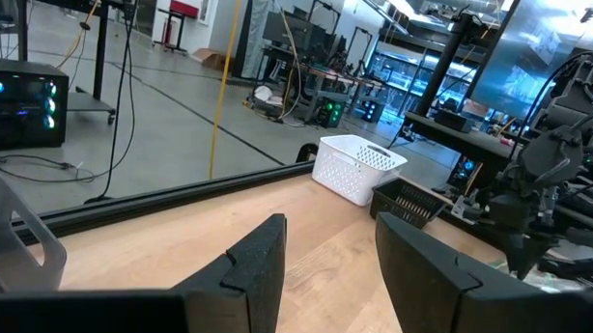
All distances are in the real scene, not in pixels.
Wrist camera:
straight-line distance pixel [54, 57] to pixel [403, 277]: 407cm
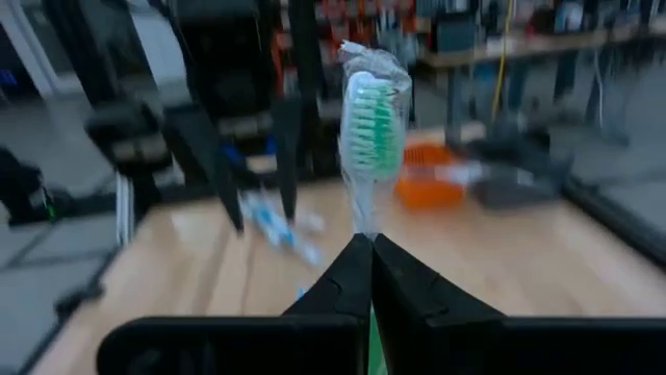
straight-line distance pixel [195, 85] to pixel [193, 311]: 31cm
